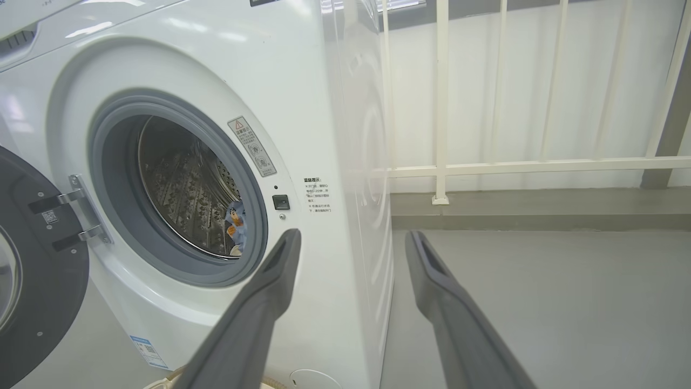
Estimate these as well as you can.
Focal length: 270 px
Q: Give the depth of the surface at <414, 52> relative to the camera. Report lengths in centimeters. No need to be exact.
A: 104 centimeters
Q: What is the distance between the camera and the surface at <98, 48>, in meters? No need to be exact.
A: 0.32 meters
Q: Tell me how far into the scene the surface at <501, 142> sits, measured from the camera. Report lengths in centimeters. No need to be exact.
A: 110 centimeters
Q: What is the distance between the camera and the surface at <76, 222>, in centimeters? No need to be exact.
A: 45 centimeters
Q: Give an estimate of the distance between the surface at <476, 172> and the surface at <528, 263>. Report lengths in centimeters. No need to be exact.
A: 43 centimeters
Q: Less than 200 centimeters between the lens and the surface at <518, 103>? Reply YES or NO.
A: YES
